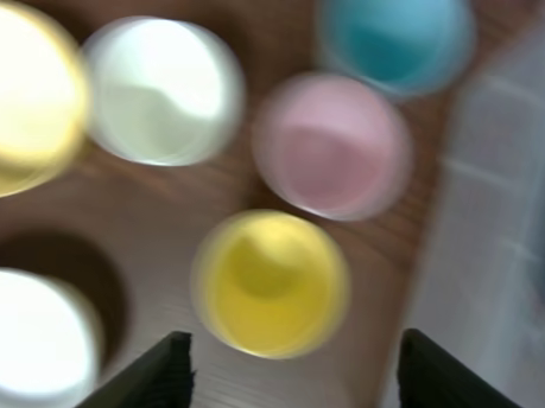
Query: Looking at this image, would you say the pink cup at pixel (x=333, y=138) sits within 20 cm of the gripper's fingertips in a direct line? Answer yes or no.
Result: yes
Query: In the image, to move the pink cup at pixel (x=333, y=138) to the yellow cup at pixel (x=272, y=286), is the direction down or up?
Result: down
